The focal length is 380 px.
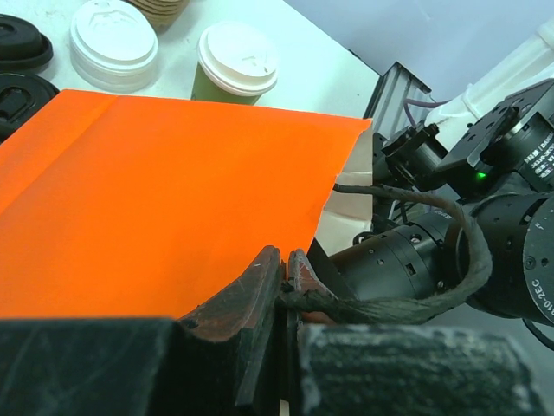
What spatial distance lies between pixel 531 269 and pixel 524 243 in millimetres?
10

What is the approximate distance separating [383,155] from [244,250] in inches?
14.75

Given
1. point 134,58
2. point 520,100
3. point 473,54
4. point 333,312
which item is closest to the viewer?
point 333,312

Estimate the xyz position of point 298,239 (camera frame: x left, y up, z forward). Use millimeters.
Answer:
(-11, -16, 185)

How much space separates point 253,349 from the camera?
2.66 inches

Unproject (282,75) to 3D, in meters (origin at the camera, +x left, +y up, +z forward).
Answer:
(-0.009, 0.204, 0.581)

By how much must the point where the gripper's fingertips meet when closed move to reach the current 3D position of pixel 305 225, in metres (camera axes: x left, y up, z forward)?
(-0.011, 0.010, 0.040)

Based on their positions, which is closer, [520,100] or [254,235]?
[254,235]

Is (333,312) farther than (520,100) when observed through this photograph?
No

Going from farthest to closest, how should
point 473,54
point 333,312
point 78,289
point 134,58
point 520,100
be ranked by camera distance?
point 473,54
point 134,58
point 520,100
point 78,289
point 333,312

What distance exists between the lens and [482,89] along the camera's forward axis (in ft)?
1.261

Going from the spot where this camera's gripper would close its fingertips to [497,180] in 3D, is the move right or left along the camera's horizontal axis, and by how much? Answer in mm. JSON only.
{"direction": "right", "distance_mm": 122}

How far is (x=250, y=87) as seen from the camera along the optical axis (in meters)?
0.393

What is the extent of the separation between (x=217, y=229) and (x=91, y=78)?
33.3cm

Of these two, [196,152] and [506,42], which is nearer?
[196,152]

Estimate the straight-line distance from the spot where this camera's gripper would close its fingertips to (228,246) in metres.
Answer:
0.048

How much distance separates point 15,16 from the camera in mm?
405

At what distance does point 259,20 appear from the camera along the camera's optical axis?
1.999 ft

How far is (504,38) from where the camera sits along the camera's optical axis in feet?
2.011

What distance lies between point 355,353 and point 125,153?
0.777 ft

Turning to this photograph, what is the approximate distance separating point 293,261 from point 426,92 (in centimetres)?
72.4

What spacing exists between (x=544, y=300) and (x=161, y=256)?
166mm

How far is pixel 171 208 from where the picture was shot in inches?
8.20

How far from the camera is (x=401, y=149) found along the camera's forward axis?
17.67 inches

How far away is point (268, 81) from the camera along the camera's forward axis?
403 mm

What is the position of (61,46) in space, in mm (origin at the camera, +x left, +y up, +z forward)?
(248, 186, 444)

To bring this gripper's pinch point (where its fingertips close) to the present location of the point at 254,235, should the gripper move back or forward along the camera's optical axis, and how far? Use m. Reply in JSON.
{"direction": "forward", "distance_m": 0.041}
